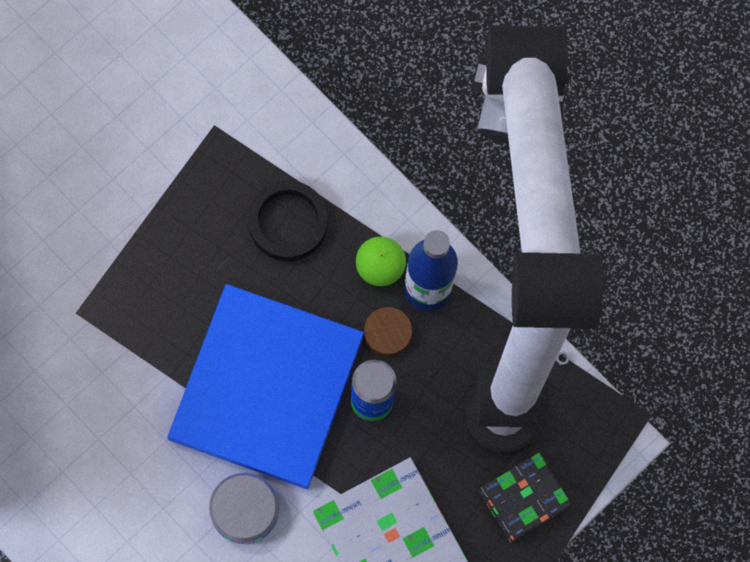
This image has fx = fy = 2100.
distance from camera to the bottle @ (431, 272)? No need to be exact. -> 2.5 m
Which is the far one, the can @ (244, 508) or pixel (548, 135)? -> the can @ (244, 508)
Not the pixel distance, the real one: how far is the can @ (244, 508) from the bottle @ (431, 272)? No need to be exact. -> 0.4 m
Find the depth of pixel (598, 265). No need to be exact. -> 2.0 m
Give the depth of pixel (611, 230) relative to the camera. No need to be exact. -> 3.6 m
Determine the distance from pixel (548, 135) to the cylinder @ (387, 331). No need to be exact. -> 0.6 m
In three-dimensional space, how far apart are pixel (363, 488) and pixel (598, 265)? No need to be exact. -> 0.7 m
